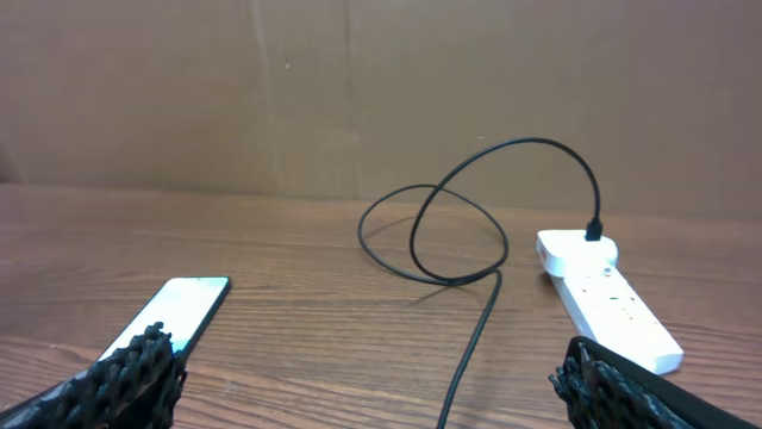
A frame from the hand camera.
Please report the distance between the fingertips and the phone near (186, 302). roughly 0.375 m
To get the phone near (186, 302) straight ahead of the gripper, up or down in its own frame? down
